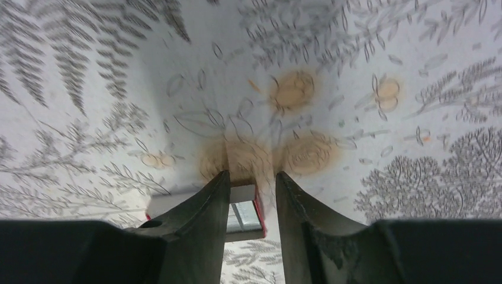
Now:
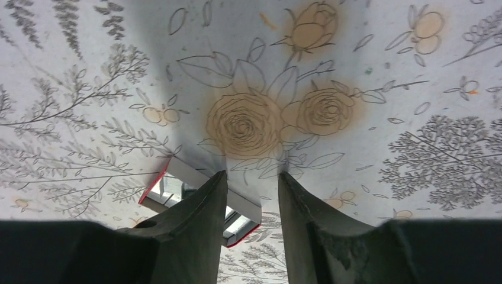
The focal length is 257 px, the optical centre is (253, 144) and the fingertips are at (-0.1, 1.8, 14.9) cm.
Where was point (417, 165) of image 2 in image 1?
[385, 195]
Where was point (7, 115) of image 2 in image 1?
[8, 162]
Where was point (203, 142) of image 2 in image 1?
[197, 182]
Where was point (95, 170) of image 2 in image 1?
[91, 208]
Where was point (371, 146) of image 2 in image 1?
[346, 182]
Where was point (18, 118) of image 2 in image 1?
[18, 164]
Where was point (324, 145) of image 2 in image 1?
[305, 182]
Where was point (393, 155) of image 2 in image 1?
[365, 188]
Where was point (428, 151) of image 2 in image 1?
[394, 184]
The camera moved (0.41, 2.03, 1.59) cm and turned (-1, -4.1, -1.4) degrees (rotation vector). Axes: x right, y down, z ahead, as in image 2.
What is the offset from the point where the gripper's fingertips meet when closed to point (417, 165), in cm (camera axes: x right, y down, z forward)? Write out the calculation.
Same point in image 1: (385, 195)
Lens distortion: small
Corrected for the turn = (385, 195) rotated by (1, 4.1, 1.4) degrees = (407, 196)
Disparity in y = 196 - 165 = 31 px
Pixels from centre = 196 - 144 = 52 px
Depth = (focal length * move down - pixels from centre * move ahead) / disparity = (257 * 2.03 - 52 * 1.59) / 31 = (521.71 - 82.68) / 31 = 439.03 / 31 = 14.2 cm
Right of the camera: about 9.2 cm
Down from the camera: about 1.1 cm
From the fingertips = (right, down, depth) - fingertips = (9.2, 1.1, 14.2) - (-0.1, 1.8, 14.9) = (9.3, -0.7, -0.7) cm
Between the fingers? no
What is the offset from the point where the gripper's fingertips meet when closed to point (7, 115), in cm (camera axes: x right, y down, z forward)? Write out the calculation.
Same point in image 1: (8, 162)
Lens distortion: small
Corrected for the turn = (8, 162) rotated by (1, 4.1, 1.4) degrees = (41, 151)
Disparity in y = 151 - 115 = 36 px
Pixels from centre = 151 - 144 = 7 px
Depth = (focal length * move down - pixels from centre * move ahead) / disparity = (257 * 2.03 - 7 * 1.59) / 36 = (521.71 - 11.13) / 36 = 510.58 / 36 = 14.2 cm
Right of the camera: about -13.8 cm
Down from the camera: about -1.7 cm
From the fingertips = (right, down, depth) - fingertips = (-13.8, -1.7, 14.2) - (-0.1, 1.8, 14.9) = (-13.7, -3.5, -0.7) cm
Between the fingers? no
